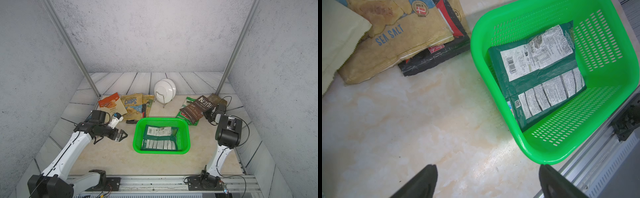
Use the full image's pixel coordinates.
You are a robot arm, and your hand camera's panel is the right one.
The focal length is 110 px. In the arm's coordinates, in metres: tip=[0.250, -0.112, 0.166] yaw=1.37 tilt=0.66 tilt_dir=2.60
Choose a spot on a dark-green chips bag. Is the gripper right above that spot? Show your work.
Dark-green chips bag: at (538, 72)
Where the gripper would land: (467, 139)
Gap right in the picture ≈ 0.157 m
Gap up in the picture ≈ 0.141 m
Picture right, in the arm's axes = (cos(yaw), sin(yaw)) = (cos(1.37), sin(1.37)) = (0.199, 0.980)
Picture up, in the arm's axes = (-sin(yaw), cos(yaw)) = (-0.980, 0.199)
Move = gap right × picture right + gap up × picture up = 0.157 × (0.199, 0.980) + 0.141 × (-0.980, 0.199) = (-0.107, 0.182) m
Goal = tip + move = (0.250, -0.112) + (-0.107, 0.182) = (0.143, 0.070) m
Length of the move = √((-0.107)² + 0.182²) = 0.211 m
Lined up (within 0.02 m)? 0.211 ≥ 0.02, so no
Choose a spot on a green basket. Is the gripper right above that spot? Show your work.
Green basket: at (476, 51)
Where the gripper would land: (467, 139)
Gap right in the picture ≈ 0.004 m
Gap up in the picture ≈ 0.137 m
Picture right, in the arm's axes = (cos(yaw), sin(yaw)) = (cos(1.37), sin(1.37)) = (0.199, 0.980)
Picture up, in the arm's axes = (-sin(yaw), cos(yaw)) = (-0.980, 0.199)
Move = gap right × picture right + gap up × picture up = 0.004 × (0.199, 0.980) + 0.137 × (-0.980, 0.199) = (-0.133, 0.031) m
Goal = tip + move = (0.250, -0.112) + (-0.133, 0.031) = (0.117, -0.081) m
Length of the move = √((-0.133)² + 0.031²) = 0.137 m
Lined up (within 0.02 m)? 0.137 ≥ 0.02, so no
